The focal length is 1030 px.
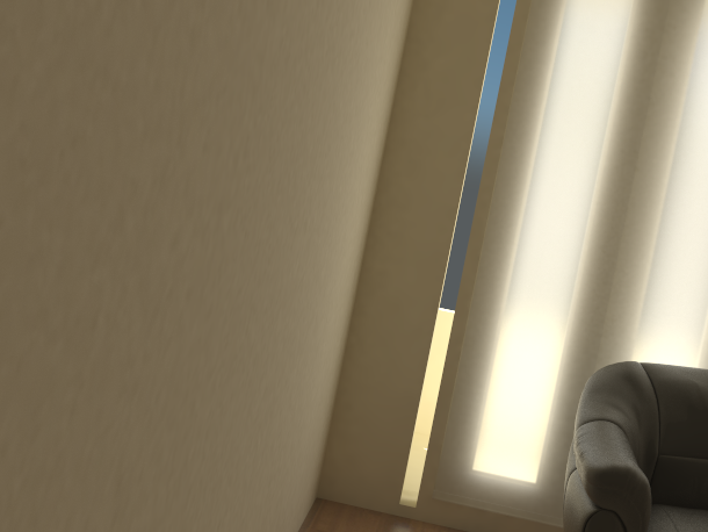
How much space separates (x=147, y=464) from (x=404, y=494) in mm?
3019

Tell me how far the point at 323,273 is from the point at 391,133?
125cm

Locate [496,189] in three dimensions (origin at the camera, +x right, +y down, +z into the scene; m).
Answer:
(0.59, -0.31, 4.23)

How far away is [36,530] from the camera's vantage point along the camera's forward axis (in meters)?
1.22

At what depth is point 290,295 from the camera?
2676 mm

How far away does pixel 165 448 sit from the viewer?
173 cm

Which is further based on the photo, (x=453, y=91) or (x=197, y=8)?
(x=453, y=91)

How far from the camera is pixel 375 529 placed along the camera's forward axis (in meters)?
4.18

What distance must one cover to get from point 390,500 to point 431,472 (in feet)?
0.69

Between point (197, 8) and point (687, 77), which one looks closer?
point (197, 8)

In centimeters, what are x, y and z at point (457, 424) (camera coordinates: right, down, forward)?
(43, 66, 432)

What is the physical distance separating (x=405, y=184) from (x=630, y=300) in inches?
40.9

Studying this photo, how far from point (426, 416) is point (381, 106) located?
2.51m

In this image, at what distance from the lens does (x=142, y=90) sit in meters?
1.25

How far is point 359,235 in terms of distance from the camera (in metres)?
4.00

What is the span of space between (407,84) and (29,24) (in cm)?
342

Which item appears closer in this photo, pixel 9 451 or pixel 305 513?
pixel 9 451

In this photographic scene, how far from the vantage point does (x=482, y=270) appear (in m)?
4.26

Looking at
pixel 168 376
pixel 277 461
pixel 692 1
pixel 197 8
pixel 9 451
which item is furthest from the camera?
pixel 692 1

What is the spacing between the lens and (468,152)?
4249 mm

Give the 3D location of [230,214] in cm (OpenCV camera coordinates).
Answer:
(-22, -9, 184)

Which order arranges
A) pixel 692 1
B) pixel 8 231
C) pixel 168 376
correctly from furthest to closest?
pixel 692 1, pixel 168 376, pixel 8 231

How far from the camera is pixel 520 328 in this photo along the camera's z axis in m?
4.26
